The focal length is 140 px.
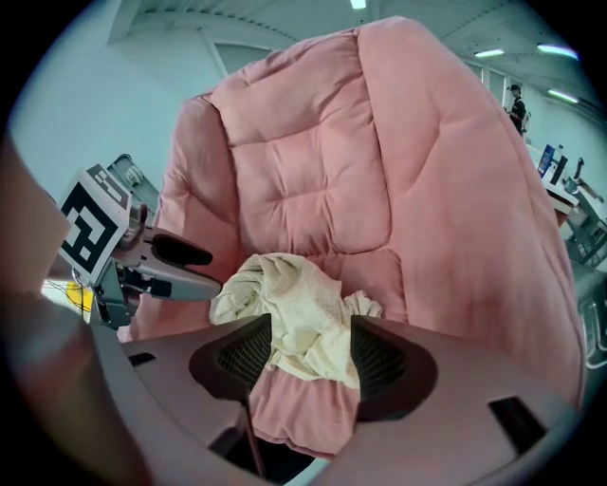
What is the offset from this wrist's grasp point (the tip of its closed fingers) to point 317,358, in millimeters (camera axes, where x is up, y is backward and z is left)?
(-119, -78, -25)

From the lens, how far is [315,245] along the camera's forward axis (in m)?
0.326

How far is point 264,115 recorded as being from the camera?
0.244 m

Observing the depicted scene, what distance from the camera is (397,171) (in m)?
0.195

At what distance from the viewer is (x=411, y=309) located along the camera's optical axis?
161 millimetres

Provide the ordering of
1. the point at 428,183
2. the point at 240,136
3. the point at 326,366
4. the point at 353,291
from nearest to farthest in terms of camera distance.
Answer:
the point at 428,183 → the point at 326,366 → the point at 353,291 → the point at 240,136

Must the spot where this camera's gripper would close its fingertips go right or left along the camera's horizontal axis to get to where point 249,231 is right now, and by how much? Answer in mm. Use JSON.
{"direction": "left", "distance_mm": 132}

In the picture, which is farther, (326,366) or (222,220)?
(222,220)

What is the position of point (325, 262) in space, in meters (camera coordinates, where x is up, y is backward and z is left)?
(-0.039, -0.310, -0.045)

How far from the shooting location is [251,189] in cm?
32.3

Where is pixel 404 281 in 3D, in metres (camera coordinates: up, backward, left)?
(-0.057, -0.193, -0.154)

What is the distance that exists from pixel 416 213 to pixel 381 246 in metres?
0.100

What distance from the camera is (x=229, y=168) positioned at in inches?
12.40

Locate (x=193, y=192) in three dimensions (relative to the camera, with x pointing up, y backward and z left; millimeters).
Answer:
(124, -278, 265)

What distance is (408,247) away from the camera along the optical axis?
191 mm

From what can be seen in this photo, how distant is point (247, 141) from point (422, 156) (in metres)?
0.360

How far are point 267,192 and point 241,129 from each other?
0.171 metres

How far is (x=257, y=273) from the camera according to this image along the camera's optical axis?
9.48 inches

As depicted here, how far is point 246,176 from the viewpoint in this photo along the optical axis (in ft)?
1.039

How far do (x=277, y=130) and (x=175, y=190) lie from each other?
272mm

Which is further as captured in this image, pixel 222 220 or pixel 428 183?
pixel 222 220

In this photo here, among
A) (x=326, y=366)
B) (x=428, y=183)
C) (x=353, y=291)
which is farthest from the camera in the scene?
(x=353, y=291)

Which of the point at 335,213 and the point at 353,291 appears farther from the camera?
the point at 335,213

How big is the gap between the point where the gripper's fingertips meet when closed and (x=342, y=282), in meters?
0.177

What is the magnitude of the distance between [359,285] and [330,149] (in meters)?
0.267

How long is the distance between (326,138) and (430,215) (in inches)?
9.25

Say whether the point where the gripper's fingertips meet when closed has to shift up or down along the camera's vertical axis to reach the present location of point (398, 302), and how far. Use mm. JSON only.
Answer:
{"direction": "down", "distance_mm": 36}
